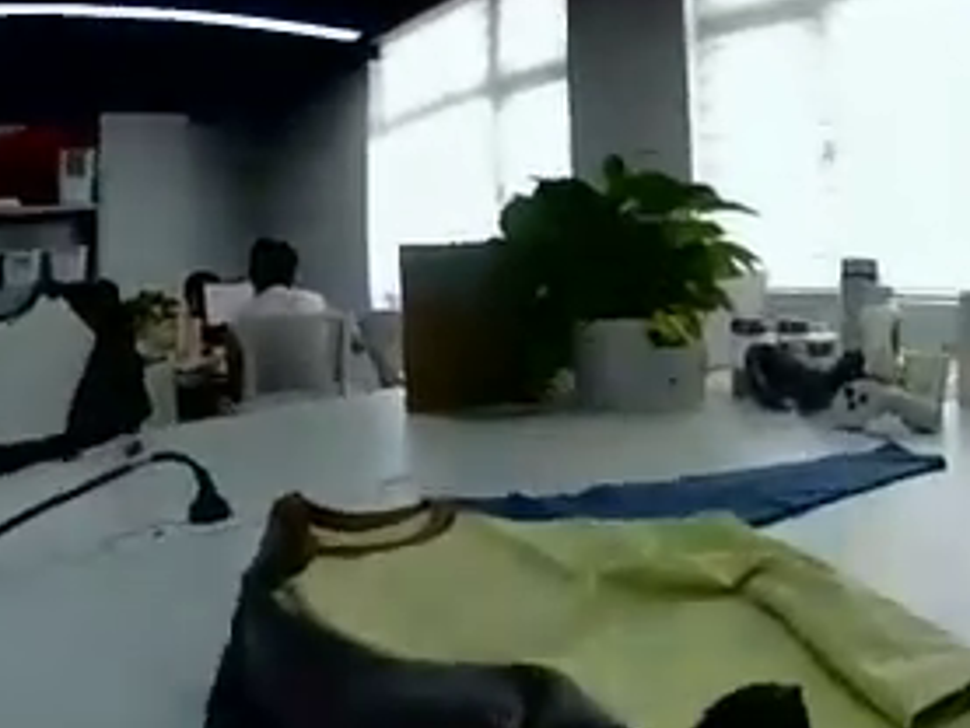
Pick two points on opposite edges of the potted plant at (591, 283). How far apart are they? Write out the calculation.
Actual span ≈ 33.5 cm
Opposite edges: (502, 283), (726, 283)
Span in pixels = 726 - 502 = 224 px
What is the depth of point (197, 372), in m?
2.94
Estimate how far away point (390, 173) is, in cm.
423.8
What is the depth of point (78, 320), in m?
1.03
